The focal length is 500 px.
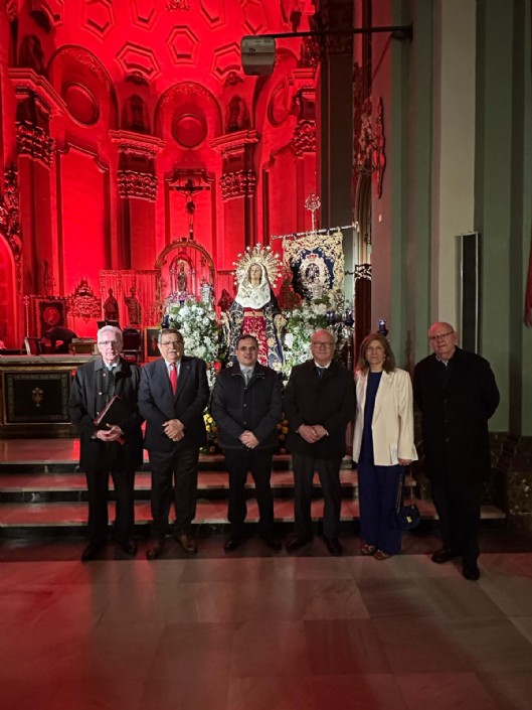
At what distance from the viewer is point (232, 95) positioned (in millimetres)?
20719

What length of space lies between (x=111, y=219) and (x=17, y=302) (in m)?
6.67

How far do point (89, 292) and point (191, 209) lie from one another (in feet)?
17.7

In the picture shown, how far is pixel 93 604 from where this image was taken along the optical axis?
11.5 feet

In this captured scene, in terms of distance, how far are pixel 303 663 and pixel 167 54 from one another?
2299 centimetres

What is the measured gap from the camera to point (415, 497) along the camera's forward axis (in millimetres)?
5387

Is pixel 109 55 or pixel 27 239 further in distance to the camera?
pixel 109 55

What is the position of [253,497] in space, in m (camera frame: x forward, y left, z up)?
(5.46, 0.13, -1.55)

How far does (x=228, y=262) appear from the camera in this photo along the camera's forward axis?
68.4ft

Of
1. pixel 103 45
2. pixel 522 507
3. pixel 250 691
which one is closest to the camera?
pixel 250 691

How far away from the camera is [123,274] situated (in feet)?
60.6

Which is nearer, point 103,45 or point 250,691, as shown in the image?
point 250,691

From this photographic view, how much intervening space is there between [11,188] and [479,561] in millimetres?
15465

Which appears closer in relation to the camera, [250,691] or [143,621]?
[250,691]

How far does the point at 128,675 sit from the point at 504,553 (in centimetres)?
320

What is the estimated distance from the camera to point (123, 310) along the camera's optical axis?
1848 centimetres

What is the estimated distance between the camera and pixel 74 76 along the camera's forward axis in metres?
18.9

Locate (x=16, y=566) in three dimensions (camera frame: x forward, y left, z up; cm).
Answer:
(416, 208, -176)

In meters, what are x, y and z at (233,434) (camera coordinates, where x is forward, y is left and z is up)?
(4.25, 0.27, -0.68)

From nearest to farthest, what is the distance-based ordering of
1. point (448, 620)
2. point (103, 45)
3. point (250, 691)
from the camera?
1. point (250, 691)
2. point (448, 620)
3. point (103, 45)

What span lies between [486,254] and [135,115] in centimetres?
1917

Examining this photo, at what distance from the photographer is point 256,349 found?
175 inches

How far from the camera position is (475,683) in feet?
8.66
